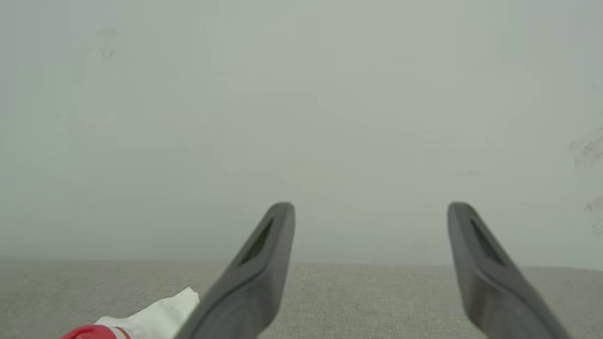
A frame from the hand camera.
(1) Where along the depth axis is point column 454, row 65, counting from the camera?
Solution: roughly 53.3 centimeters
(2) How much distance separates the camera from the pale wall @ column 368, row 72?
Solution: roughly 56.1 centimeters
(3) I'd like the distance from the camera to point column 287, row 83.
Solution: roughly 59.0 centimeters
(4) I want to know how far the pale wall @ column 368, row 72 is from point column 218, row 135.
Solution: roughly 25.6 centimeters
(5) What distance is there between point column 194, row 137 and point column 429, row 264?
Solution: roughly 44.3 centimeters
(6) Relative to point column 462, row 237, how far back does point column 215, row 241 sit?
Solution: roughly 60.6 centimeters
